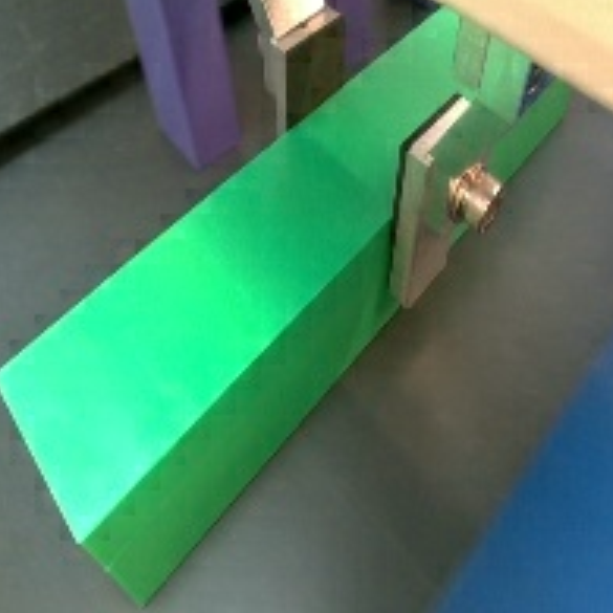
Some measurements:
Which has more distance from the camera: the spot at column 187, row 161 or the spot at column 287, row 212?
the spot at column 187, row 161
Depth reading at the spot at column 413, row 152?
10.3 centimetres
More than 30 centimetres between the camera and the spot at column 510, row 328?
no
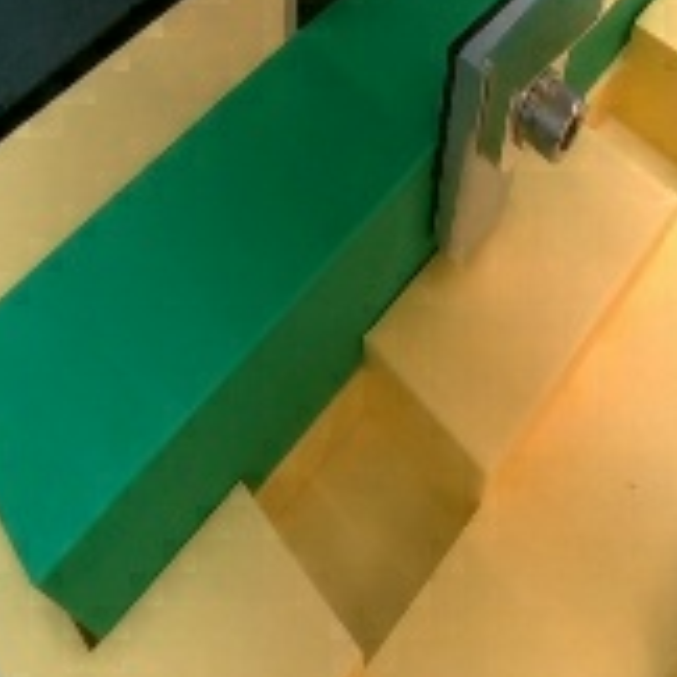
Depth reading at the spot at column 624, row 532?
12.6 centimetres
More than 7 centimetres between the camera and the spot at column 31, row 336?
yes
